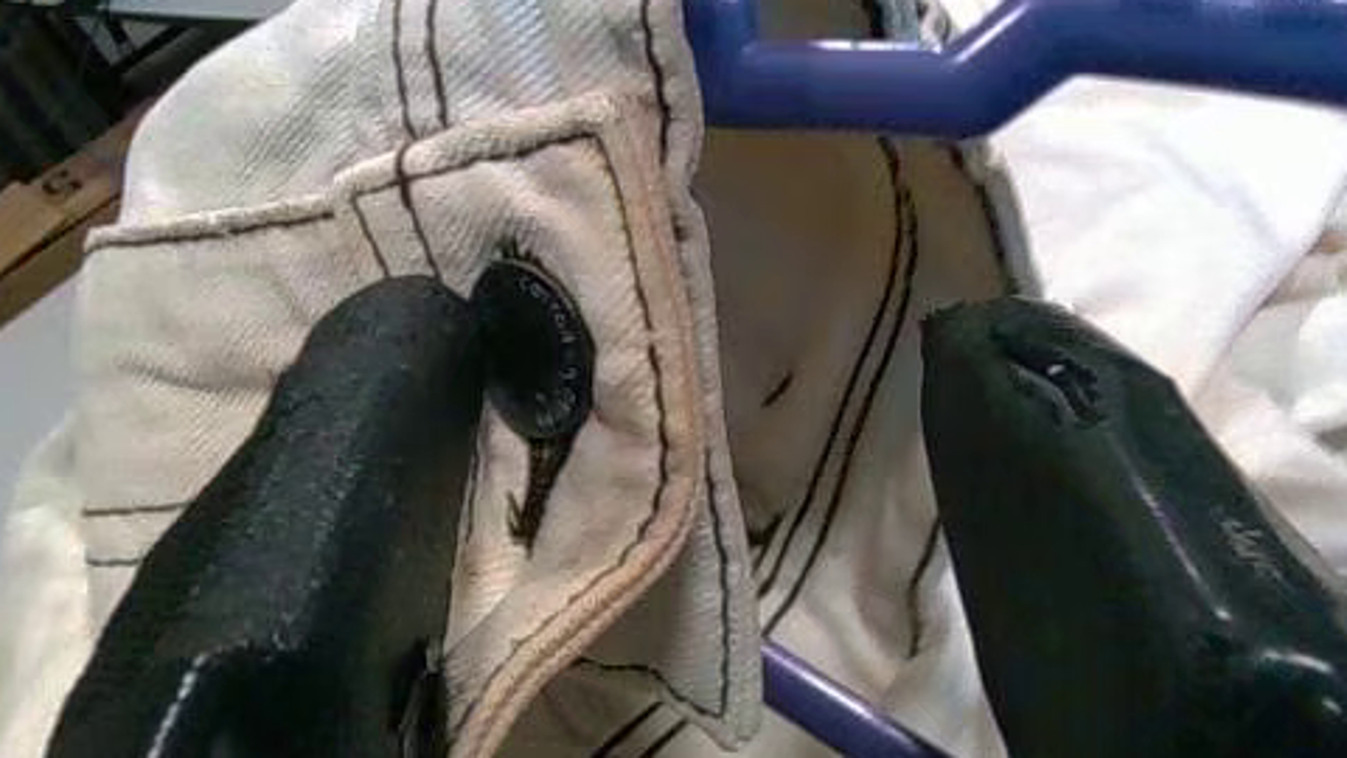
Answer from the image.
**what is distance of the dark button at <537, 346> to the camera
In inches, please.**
Depth: 3.8 in.

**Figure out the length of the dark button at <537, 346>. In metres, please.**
Around 0.015 m, longest side.

